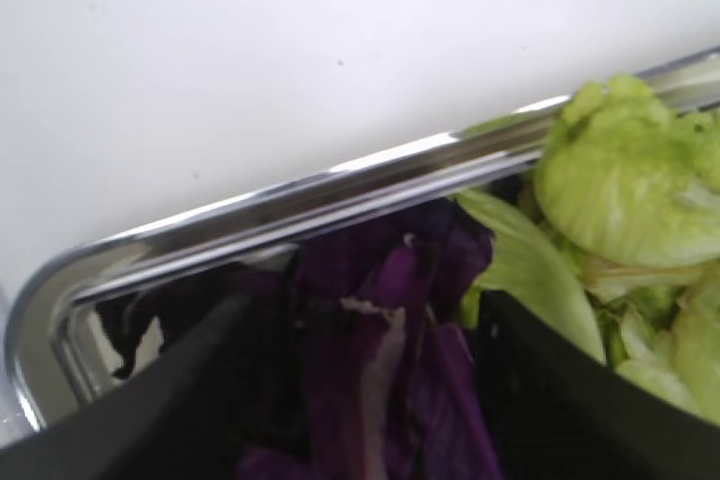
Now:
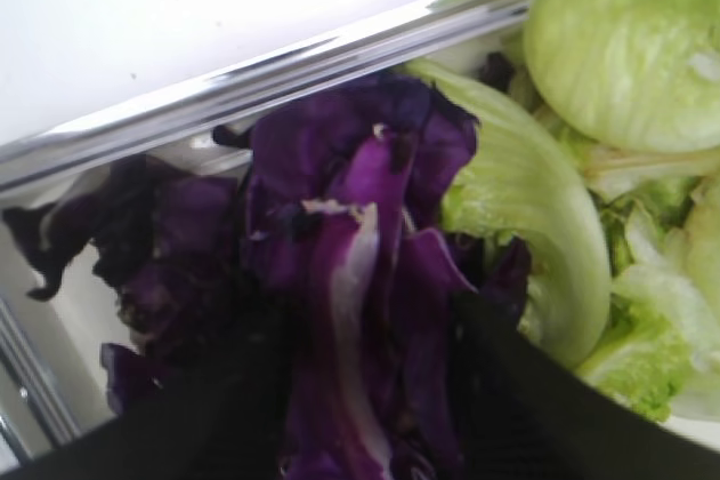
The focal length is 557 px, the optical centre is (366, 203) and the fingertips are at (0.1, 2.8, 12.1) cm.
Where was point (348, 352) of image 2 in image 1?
[373, 438]
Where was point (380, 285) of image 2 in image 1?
[405, 378]
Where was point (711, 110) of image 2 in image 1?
[691, 234]
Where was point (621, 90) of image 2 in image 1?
[614, 220]
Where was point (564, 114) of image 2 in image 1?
[566, 234]
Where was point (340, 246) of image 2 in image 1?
[372, 343]
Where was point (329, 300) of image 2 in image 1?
[360, 389]
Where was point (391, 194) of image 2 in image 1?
[417, 296]
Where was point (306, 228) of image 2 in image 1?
[343, 323]
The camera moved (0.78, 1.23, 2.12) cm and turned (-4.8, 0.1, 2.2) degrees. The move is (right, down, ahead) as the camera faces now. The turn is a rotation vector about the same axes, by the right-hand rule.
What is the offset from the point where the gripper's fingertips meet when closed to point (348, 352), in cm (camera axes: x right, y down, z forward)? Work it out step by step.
Match in image 1: (373, 438)
Lens distortion: small
With the camera's turn undone = (373, 438) rotated by (4.8, -0.1, -2.2) degrees = (380, 384)
Shift in x = 380 − 348 = 32 px
Pixels from centre = 380 − 366 = 14 px
Depth = (focal length × move right − pixels from centre × move ahead) / shift = (557 × 0.78 − 14 × 2.12) / 32 = (434.46 − 29.68) / 32 = 404.78 / 32 = 12.6 cm
Right of the camera = (x − centre x) × depth / focal length = (348 − 366) × 12.6 / 557 = -0.4 cm
Down from the camera = (y − centre y) × depth / focal length = (352 − 203) × 12.6 / 557 = 3.4 cm
From the fingertips = (right, down, depth) − fingertips = (-0.4, 3.4, 12.6) − (0.1, 2.8, 12.1) = (-0.5, 0.6, 0.5) cm
If I closed now, would that point be between the fingertips? yes
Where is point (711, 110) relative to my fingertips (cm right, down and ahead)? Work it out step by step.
Match in image 1: (691, 234)
Lens distortion: small
With the camera's turn undone = (691, 234) rotated by (4.8, -0.1, -2.2) degrees = (690, 175)
Shift in y = 175 − 110 = 65 px
Pixels from centre = 175 − 203 = -28 px
Depth = (focal length × move down − pixels from centre × move ahead) / shift = (557 × 1.23 − (-28) × 2.12) / 65 = (685.11 − (-59.36)) / 65 = 744.47 / 65 = 11.5 cm
Right of the camera = (x − centre x) × depth / focal length = (711 − 366) × 11.5 / 557 = 7.1 cm
Down from the camera = (y − centre y) × depth / focal length = (110 − 203) × 11.5 / 557 = -1.9 cm
From the fingertips = (right, down, depth) − fingertips = (7.1, -1.9, 11.5) − (0.1, 2.8, 12.1) = (7.0, -4.7, -0.6) cm
If I closed now, would that point be between the fingertips? no
